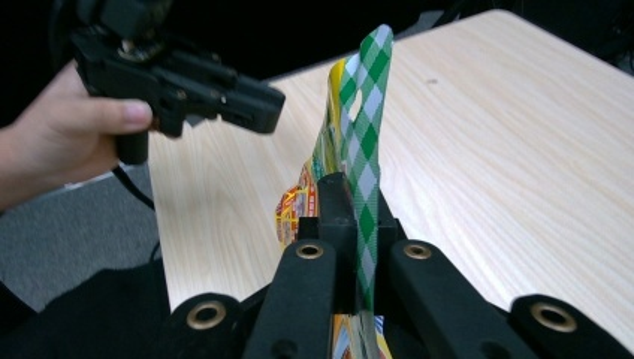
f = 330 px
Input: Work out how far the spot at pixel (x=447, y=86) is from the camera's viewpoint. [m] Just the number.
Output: 0.431
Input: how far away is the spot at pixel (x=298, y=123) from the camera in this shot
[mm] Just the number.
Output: 411
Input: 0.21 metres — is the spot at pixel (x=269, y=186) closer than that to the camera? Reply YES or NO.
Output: NO
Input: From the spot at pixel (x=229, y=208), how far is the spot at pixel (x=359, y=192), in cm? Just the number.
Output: 28.5
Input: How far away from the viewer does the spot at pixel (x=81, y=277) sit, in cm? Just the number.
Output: 99.1
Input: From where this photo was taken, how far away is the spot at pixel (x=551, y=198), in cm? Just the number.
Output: 31.7
